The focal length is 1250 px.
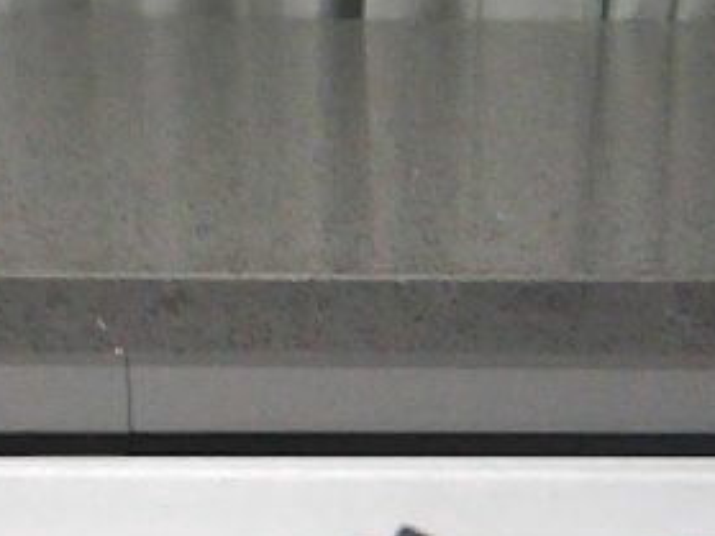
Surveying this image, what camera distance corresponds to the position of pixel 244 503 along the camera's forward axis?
0.560 metres

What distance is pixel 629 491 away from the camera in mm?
575

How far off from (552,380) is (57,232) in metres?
0.247

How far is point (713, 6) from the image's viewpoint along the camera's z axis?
1.152 metres

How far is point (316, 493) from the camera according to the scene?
22.45 inches

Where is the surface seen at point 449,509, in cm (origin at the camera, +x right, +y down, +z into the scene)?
(4.1, 10.8, 55.8)

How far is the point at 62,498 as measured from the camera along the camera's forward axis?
1.848 feet

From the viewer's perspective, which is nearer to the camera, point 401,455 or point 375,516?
point 375,516

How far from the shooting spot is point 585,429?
1.981ft

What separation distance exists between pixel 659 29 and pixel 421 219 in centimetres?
57.2

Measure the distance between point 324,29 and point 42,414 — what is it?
1.986 feet

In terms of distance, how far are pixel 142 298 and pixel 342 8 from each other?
0.656 m

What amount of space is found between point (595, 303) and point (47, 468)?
0.266 metres

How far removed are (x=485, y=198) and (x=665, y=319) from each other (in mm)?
137

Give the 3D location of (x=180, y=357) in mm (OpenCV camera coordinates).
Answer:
(-82, 42, 581)

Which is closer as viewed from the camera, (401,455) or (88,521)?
(88,521)

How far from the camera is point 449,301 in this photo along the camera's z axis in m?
0.561

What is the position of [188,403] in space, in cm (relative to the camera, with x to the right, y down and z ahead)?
(-8.0, 6.4, 59.3)

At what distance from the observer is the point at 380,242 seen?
1.967 ft

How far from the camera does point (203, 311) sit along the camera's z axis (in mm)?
564
